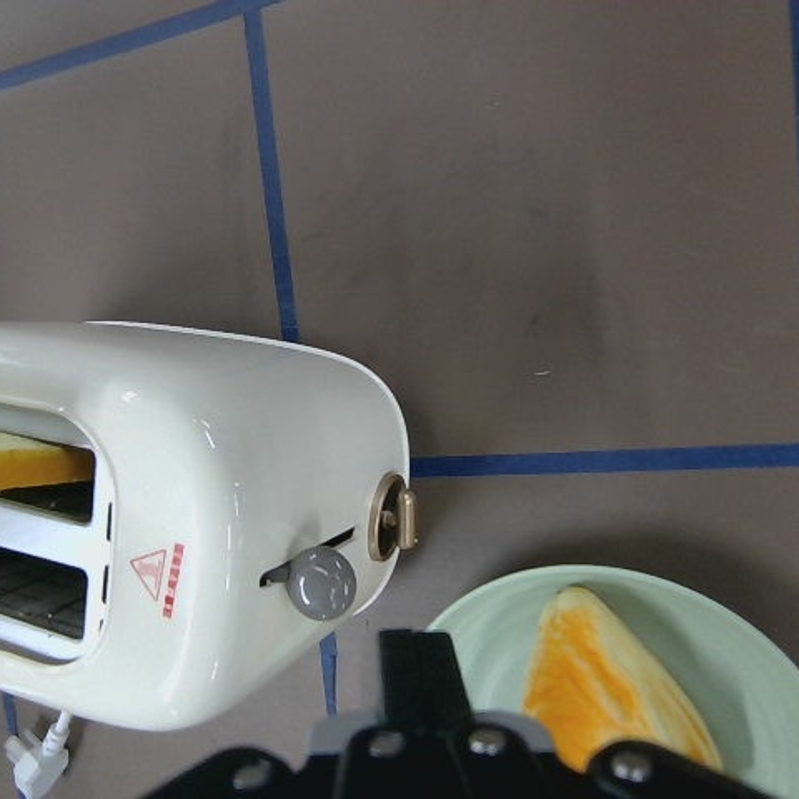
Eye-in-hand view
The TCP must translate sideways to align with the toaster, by 83 millimetres left.
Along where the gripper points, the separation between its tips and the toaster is 87 millimetres.
